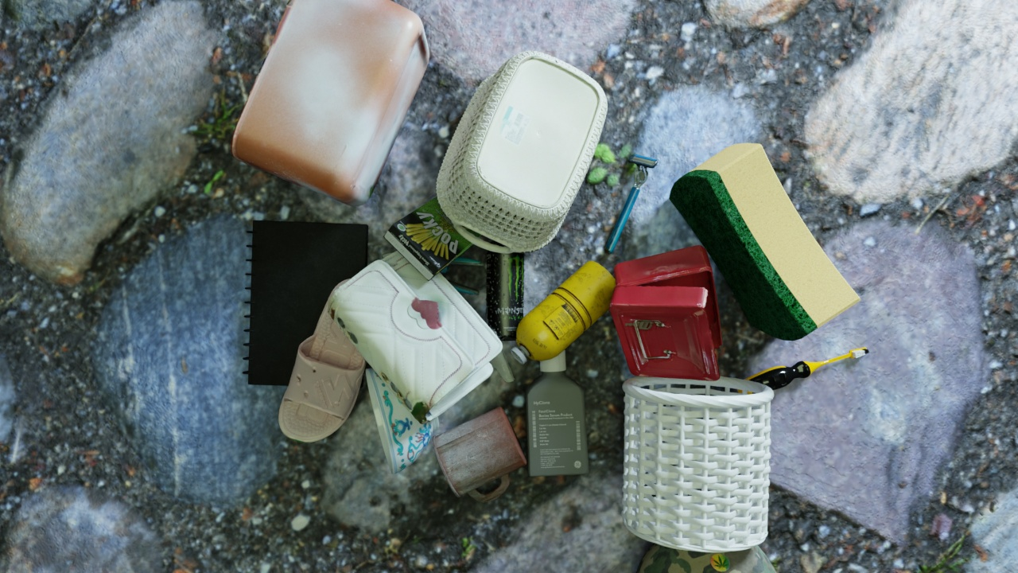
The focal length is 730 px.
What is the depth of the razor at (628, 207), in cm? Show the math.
Edges: (650, 157), (604, 252)
Physical size parallel to the image plane ≈ 14.8 cm
Apparent size = √((650 − 604)² + (252 − 157)²) = 106 px
Distance from the camera = focal length × physical size ÷ apparent size = 730 × 14.8 ÷ 106 = 101.9 cm
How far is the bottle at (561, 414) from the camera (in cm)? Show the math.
Edges: (562, 351), (568, 474)
Physical size parallel to the image plane ≈ 17.3 cm
Apparent size = √((568 − 562)² + (474 − 351)²) = 123 px
Distance from the camera = focal length × physical size ÷ apparent size = 730 × 17.3 ÷ 123 = 102.7 cm
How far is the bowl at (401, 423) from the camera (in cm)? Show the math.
Edges: (368, 368), (399, 472)
Physical size parallel to the image plane ≈ 14.6 cm
Apparent size = √((399 − 368)² + (472 − 368)²) = 109 px
Distance from the camera = focal length × physical size ÷ apparent size = 730 × 14.6 ÷ 109 = 97.8 cm
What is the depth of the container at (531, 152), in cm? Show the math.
Edges: (567, 62), (478, 246)
Physical size parallel to the image plane ≈ 26.4 cm
Apparent size = √((567 − 478)² + (246 − 62)²) = 204 px
Distance from the camera = focal length × physical size ÷ apparent size = 730 × 26.4 ÷ 204 = 94.5 cm
